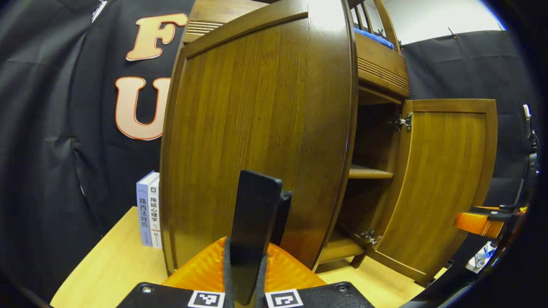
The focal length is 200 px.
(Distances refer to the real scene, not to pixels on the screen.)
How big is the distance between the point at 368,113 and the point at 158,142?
2.705 feet

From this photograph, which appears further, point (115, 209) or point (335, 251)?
point (115, 209)

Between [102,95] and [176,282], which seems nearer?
[176,282]

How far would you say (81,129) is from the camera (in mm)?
563

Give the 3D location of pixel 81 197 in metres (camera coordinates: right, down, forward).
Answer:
(-0.884, 0.264, 0.573)

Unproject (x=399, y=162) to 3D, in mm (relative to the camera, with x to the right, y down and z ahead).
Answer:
(321, 30, 430)

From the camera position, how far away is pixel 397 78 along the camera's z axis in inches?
15.68

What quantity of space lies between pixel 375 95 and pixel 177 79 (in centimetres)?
42.8

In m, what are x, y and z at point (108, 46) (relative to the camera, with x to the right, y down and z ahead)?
(-0.771, -0.585, 0.558)

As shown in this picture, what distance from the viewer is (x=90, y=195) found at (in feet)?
2.070

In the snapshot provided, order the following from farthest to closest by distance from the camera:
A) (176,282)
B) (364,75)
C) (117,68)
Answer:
1. (117,68)
2. (364,75)
3. (176,282)

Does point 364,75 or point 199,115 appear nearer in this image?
point 199,115

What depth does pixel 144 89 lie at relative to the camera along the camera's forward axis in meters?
0.679

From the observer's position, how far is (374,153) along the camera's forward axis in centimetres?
53.0

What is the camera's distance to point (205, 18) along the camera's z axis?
0.865ft

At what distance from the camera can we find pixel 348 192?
640mm

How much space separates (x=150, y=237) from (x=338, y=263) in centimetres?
61.4

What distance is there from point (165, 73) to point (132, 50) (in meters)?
0.242

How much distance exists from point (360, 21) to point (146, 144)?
1074mm

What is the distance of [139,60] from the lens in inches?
25.20

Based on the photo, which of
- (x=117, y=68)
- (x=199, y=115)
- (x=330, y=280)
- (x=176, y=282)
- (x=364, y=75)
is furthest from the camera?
(x=117, y=68)

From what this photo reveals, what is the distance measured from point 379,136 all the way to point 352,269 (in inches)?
18.72

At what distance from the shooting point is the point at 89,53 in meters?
0.506
